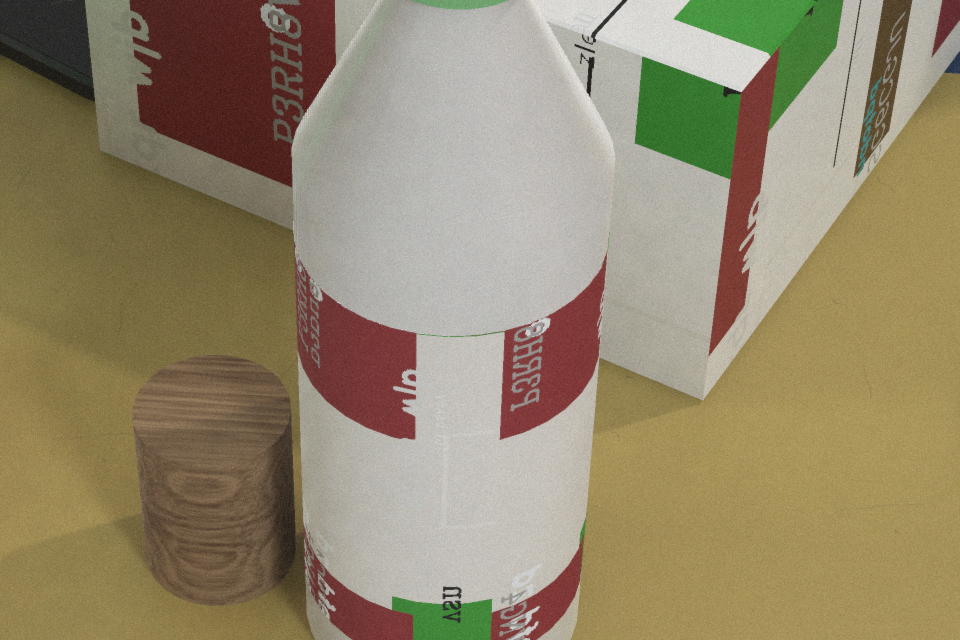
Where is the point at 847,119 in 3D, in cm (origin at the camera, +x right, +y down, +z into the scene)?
(9.6, -5.2, 65.1)

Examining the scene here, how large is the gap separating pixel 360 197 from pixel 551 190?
3.6 cm

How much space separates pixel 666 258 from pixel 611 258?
0.053 feet

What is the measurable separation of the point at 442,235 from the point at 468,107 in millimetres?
25

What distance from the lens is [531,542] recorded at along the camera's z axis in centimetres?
52.6

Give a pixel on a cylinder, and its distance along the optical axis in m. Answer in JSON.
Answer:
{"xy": [216, 478], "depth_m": 0.546}

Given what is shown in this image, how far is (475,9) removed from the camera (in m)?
0.447

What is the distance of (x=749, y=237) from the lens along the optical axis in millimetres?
610

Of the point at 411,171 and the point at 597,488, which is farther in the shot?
the point at 597,488

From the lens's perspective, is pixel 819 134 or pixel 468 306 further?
pixel 819 134

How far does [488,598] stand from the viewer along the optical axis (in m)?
0.532

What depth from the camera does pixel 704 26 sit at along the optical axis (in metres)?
0.576

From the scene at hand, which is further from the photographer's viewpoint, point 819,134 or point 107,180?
point 107,180

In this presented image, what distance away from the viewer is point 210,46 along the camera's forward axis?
64.3 cm

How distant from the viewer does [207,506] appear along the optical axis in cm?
55.2

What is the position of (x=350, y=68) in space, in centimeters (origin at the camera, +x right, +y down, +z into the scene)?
(-2.4, -4.7, 46.7)

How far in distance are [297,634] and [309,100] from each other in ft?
0.473

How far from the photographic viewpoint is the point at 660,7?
58.1 centimetres
